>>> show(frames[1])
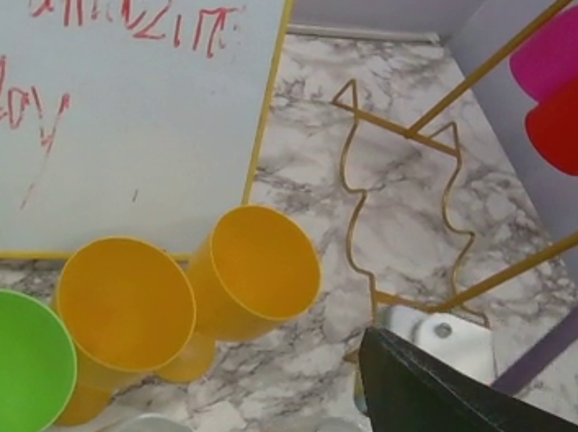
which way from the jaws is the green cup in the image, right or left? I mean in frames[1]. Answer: left
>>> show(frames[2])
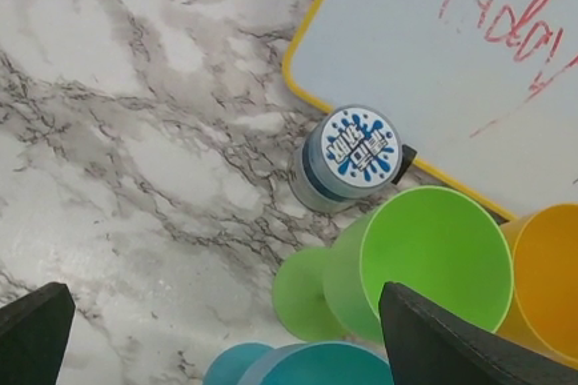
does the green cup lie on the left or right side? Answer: right
